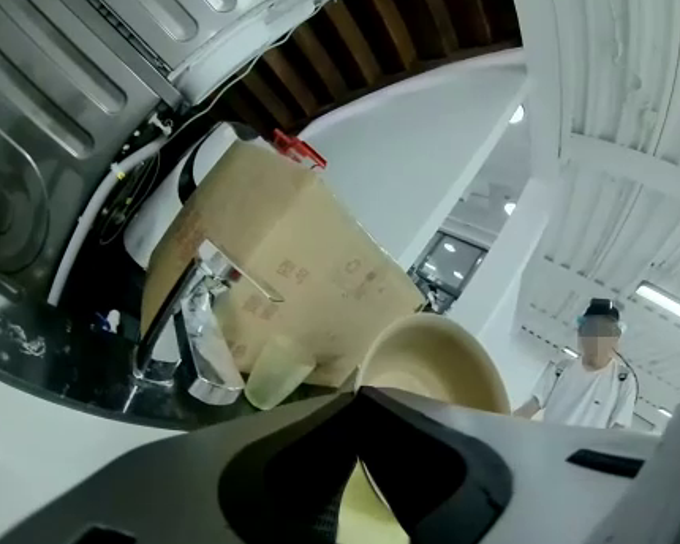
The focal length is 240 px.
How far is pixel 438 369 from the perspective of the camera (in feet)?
0.460

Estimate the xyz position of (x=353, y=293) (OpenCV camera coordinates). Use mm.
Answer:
(26, 42, 467)

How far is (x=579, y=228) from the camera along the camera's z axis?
1.720 meters

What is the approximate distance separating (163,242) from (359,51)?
1.554 metres

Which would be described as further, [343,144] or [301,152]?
[343,144]

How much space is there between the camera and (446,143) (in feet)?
3.209

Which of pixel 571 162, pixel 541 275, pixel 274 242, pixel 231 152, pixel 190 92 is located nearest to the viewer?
pixel 274 242

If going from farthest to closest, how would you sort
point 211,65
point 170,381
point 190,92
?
point 190,92, point 211,65, point 170,381

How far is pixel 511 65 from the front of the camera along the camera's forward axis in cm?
94.7

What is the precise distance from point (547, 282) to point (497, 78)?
2.965m

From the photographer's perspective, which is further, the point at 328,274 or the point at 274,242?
the point at 328,274

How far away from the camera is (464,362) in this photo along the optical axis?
0.456ft

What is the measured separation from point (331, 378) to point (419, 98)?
5.346 ft

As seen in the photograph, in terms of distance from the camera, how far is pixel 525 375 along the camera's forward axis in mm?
3830

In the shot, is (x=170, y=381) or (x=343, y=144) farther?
(x=343, y=144)

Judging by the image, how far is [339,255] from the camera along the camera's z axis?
39.4 cm

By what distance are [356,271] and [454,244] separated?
462.4 centimetres

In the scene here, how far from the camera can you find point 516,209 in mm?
1469

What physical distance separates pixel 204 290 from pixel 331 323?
0.292 metres

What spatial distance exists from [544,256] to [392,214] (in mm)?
2867

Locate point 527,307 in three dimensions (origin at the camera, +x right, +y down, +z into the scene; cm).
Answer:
(338.1, 68.3, 358.6)

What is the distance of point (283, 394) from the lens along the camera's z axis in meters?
0.337

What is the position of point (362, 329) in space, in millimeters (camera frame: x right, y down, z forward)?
(53, 138, 558)
